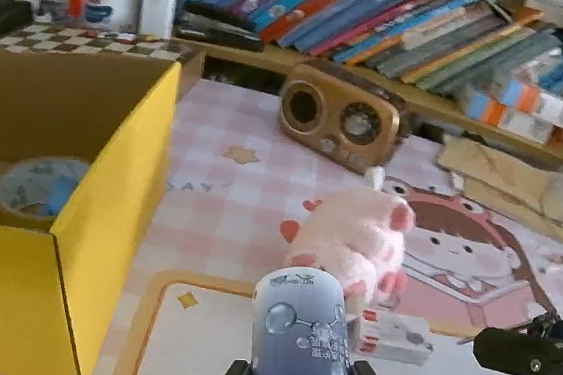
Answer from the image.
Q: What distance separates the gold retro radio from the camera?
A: That's 464 millimetres.
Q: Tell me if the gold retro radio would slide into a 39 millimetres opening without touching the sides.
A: Nope.
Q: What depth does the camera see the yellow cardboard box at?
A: Roughly 181 millimetres from the viewpoint.
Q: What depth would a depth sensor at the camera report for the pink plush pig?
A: 294 millimetres from the camera.
